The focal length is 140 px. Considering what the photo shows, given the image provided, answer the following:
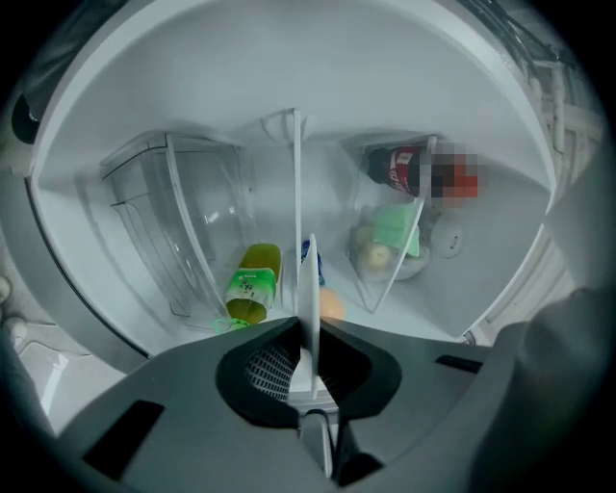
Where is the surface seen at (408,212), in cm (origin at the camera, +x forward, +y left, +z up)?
(22.9, -18.6, 6.4)

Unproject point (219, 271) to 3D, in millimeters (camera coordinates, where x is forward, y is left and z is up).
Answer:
(464, 305, -85)

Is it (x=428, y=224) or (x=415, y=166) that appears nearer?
(x=415, y=166)

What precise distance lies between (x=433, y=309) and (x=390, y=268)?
0.193 meters

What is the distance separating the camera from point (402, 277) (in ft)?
1.318

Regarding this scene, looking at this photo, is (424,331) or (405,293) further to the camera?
(405,293)

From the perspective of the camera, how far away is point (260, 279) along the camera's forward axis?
1.053 ft

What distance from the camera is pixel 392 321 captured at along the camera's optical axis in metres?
0.329

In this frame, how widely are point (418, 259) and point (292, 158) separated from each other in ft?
1.588

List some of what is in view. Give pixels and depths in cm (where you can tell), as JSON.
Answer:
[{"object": "egg", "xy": [331, 305], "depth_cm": 12.7}, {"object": "cola bottle", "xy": [402, 168], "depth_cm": 23.0}, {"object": "clear drawer", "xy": [167, 225]}, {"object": "plate", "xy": [308, 290]}]

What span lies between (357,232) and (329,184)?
189 millimetres

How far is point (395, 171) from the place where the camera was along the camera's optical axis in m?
0.255

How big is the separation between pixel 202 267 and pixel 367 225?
481 mm

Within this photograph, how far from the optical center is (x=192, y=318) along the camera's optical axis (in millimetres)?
285

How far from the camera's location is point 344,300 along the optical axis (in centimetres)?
39.2

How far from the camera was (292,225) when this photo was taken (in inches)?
19.97

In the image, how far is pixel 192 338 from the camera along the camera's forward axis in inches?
10.68

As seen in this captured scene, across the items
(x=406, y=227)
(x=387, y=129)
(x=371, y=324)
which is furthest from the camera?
(x=371, y=324)
